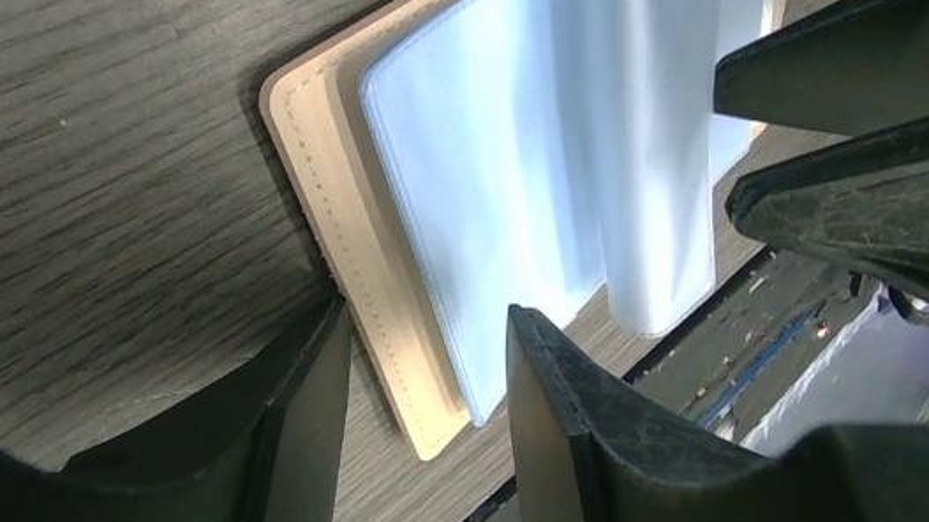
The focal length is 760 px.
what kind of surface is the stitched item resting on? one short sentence It's on a grey surface with a wood-grain look.
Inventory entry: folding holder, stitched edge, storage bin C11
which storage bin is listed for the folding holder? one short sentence The folding holder is listed in storage bin C11.
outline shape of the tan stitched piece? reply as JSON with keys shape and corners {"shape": "rectangular", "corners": "rounded"}
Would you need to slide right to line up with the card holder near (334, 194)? Nope.
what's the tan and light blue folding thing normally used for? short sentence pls It looks like a wallet or card holder, normally used to carry cards or cash.
